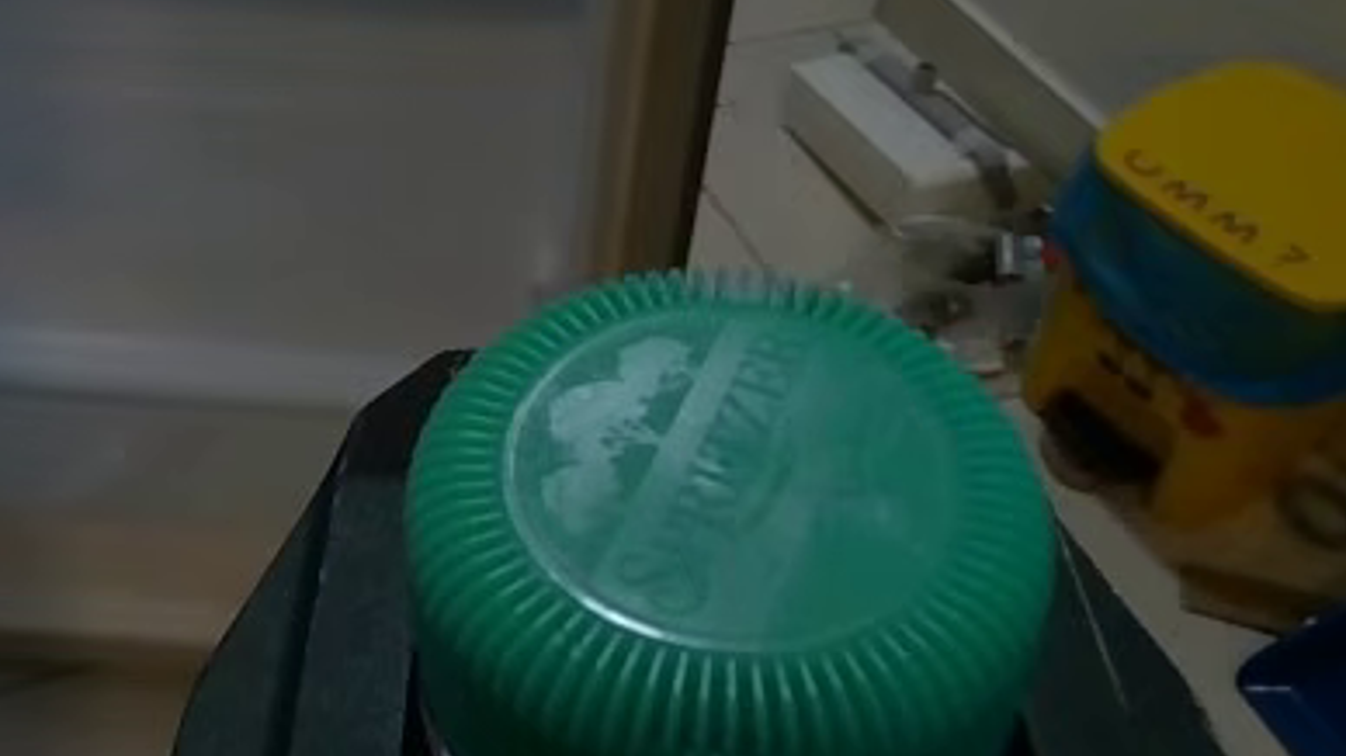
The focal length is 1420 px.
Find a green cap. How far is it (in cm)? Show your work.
Position in the image: (733, 542)
Endpoints: (414, 598), (1045, 598)
Apparent size = 1045 − 414 = 631 px
Physical size ≈ 2.9 cm
Depth = focal length × physical size ÷ apparent size = 1420 × 2.9 ÷ 631 = 6.5 cm
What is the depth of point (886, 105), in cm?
148.1
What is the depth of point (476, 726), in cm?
6.4
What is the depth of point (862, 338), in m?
0.072
